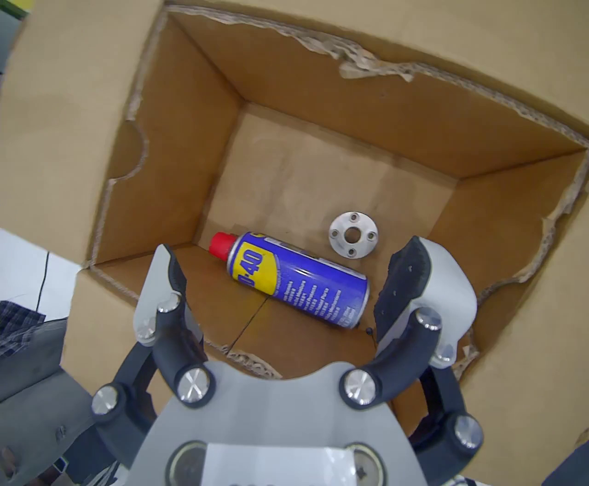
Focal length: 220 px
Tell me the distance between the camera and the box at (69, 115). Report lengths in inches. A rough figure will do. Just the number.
7
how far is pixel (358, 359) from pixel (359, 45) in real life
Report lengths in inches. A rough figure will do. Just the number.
11
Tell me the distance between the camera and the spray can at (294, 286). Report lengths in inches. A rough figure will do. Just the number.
10
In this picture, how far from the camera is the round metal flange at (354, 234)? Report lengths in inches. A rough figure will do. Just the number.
11
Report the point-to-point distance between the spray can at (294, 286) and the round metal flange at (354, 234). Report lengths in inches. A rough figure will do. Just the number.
4
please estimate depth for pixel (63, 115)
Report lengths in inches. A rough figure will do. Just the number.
7
